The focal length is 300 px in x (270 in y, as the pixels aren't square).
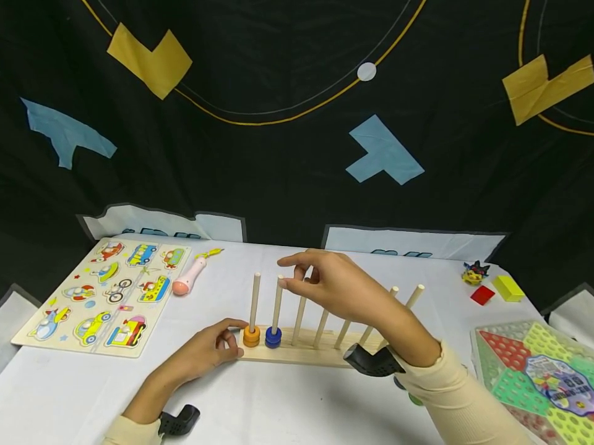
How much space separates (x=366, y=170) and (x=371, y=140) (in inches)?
2.65

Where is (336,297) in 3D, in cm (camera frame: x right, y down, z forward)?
(4.3, 9.2, 33.3)

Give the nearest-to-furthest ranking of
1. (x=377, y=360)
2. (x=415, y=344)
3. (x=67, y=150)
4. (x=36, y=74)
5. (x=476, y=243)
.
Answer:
(x=415, y=344) < (x=377, y=360) < (x=36, y=74) < (x=67, y=150) < (x=476, y=243)

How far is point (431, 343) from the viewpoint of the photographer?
0.32 m

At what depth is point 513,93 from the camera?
48.0cm

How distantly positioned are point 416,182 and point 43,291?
765mm

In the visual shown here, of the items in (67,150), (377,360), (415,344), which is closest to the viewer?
(415,344)

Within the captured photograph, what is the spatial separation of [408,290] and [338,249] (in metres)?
0.19

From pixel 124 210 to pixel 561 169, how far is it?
2.993 ft

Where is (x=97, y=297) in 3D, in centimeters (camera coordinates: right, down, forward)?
(-39.5, 16.6, 57.6)

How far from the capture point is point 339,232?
2.373ft

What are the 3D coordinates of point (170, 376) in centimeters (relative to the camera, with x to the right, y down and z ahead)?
(-17.1, 23.2, 39.7)

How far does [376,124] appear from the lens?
51.9 cm

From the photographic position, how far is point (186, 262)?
0.67 metres

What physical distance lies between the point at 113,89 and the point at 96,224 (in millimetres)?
361

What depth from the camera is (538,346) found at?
593 mm

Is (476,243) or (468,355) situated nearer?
(468,355)

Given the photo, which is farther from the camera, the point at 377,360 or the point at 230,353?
the point at 230,353

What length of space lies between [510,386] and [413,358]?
355 mm

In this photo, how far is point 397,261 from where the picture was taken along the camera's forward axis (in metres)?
0.77

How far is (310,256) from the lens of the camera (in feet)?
1.23

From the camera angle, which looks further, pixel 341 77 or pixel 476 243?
pixel 476 243

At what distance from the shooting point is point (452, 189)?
623mm
